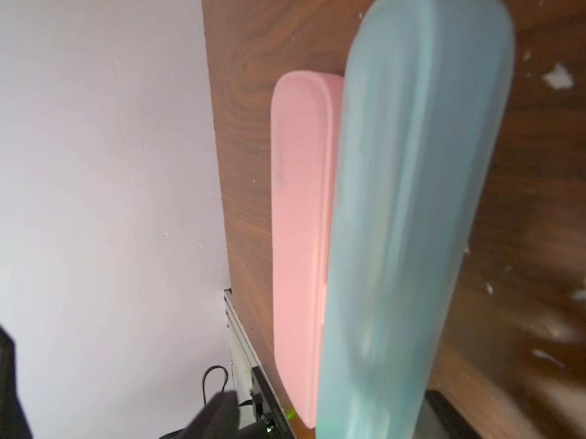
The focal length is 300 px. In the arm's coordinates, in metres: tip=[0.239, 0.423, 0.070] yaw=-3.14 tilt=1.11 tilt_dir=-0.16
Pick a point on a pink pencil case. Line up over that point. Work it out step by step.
Pink pencil case: at (307, 95)
Where the gripper would land: (438, 355)
Error right in the image ≈ -0.076 m
Error up in the image ≈ 0.092 m
Image right, in the arm's axes = (cos(yaw), sin(yaw)) = (cos(-3.14), sin(-3.14)) = (-1.000, -0.002)
Image up, in the arm's axes = (-sin(yaw), cos(yaw)) = (0.002, -1.000)
Move = error right · image right + error up · image up = -0.076 · (-1.000, -0.002) + 0.092 · (0.002, -1.000) = (0.076, -0.092) m
Goal = tip + move = (0.239, 0.423) + (0.076, -0.092) = (0.315, 0.331) m
Length of the move = √(0.076² + (-0.092)²) = 0.119 m
Lined up before the move (within 0.02 m)? 0.119 ≥ 0.02, so no
